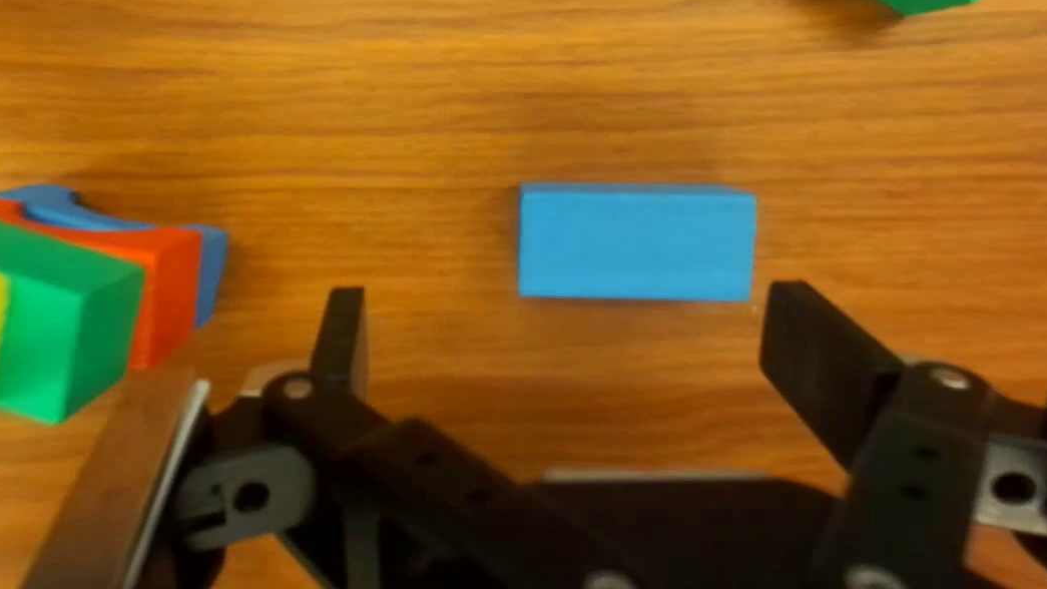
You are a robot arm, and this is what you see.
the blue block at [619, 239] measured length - 0.059 metres
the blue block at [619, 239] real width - 0.030 metres
